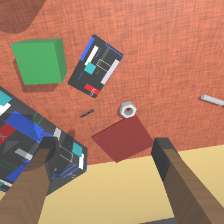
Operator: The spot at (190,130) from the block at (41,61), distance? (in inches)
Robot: About 12.3 inches, straight-line.
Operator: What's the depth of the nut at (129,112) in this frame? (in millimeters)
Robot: The depth is 267 millimeters.
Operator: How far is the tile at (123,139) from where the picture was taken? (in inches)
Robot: It's roughly 12.0 inches from the lens.
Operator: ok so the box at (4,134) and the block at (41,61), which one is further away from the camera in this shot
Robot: The box, I'd say.
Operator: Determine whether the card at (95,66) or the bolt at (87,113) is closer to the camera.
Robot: The card, by the look of it.
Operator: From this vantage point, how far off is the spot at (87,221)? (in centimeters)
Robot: About 51.5 centimeters.
